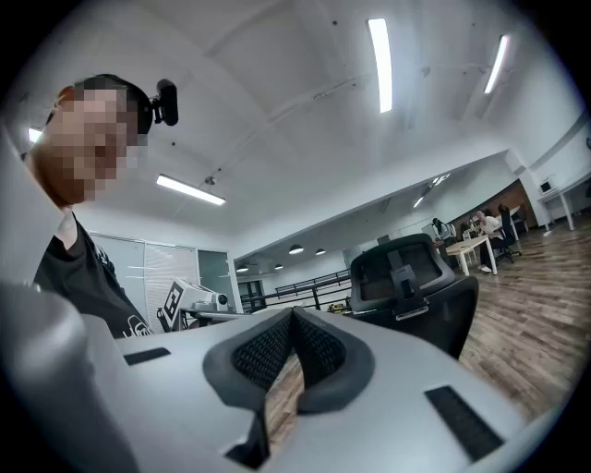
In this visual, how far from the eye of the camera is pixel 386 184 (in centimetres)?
233.0

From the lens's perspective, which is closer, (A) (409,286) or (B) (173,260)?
(A) (409,286)

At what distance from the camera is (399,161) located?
2256mm

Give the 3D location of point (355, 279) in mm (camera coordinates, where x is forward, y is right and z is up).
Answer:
(429, 199, -142)

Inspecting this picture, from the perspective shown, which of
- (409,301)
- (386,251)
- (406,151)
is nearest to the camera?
(409,301)

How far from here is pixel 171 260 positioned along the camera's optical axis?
2.306 m

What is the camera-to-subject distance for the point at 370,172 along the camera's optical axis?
8.294 ft

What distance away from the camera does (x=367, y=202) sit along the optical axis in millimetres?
2455

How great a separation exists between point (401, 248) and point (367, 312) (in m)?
0.214

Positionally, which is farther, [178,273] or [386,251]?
[178,273]

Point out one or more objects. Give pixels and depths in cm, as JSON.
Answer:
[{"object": "chair", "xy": [413, 277], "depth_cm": 28.5}]

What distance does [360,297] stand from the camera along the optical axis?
1.314 ft

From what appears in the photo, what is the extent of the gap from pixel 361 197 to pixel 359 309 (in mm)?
2615

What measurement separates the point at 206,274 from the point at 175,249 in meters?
0.888

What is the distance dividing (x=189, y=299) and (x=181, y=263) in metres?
3.271

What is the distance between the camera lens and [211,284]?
113.33 inches

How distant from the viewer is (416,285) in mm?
274

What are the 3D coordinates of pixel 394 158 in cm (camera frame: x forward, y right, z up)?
(231.0, 208.0, 163.0)
